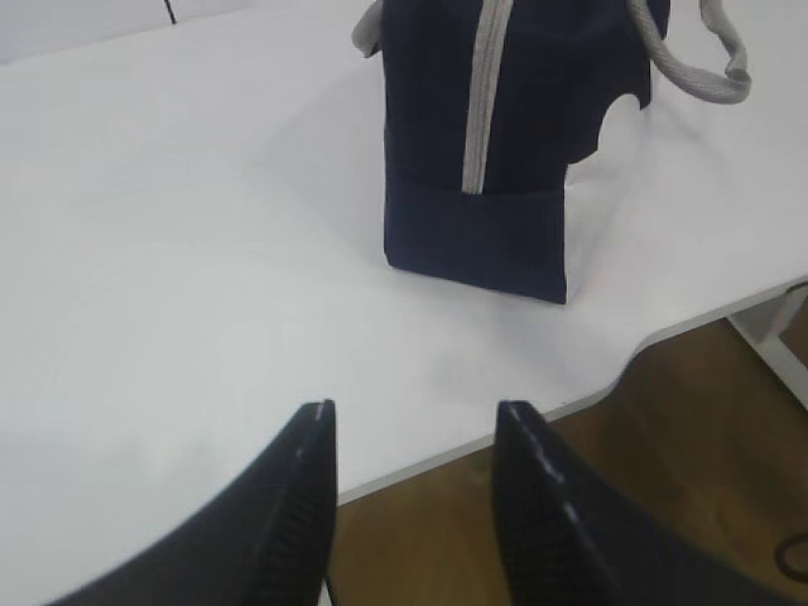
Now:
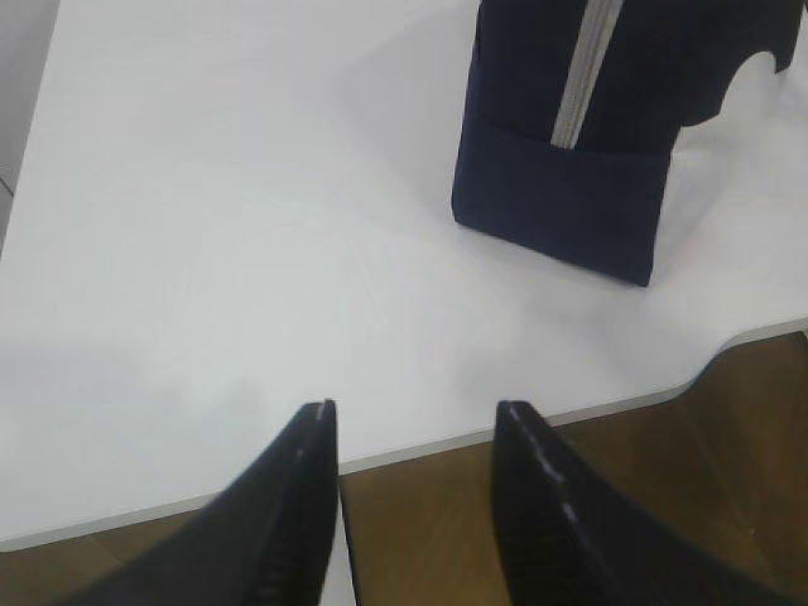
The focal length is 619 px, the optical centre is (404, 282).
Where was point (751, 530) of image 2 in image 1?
[713, 516]
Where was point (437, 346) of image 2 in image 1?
[388, 383]
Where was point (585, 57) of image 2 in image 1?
[477, 117]
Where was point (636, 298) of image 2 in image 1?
[558, 315]
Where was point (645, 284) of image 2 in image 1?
[564, 302]
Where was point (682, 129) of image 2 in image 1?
[569, 166]
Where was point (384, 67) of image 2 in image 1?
[307, 132]
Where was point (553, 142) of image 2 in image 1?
[464, 189]
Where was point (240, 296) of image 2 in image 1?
[197, 363]
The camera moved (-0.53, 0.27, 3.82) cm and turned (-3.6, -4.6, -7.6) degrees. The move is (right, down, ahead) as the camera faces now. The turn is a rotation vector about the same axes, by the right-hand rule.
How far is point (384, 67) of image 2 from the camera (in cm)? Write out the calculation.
Match in image 1: (307, 132)
Lens distortion: small
With the camera's turn undone = (307, 132) rotated by (3.6, 4.6, 7.6) degrees = (379, 83)
Disparity in y = 83 − 67 = 16 px
Pixels from centre = 83 − 282 = -199 px
Depth = (focal length × move down − pixels from centre × move ahead) ÷ disparity = (619 × 0.27 − (-199) × 3.82) ÷ 16 = (167.13 − (-760.18)) ÷ 16 = 927.31 ÷ 16 = 58.0 cm
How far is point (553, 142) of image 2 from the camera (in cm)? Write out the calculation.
Match in image 1: (464, 189)
Lens distortion: small
With the camera's turn undone = (464, 189) rotated by (3.6, 4.6, 7.6) degrees = (530, 160)
Disparity in x = 530 − 553 = -23 px
Pixels from centre = 530 − 404 = 126 px
Depth = (focal length × move right − pixels from centre × move ahead) ÷ disparity = (619 × (-0.53) − 126 × 3.82) ÷ (-23) = (-328.07 − 481.32) ÷ (-23) = -809.39 ÷ (-23) = 35.2 cm
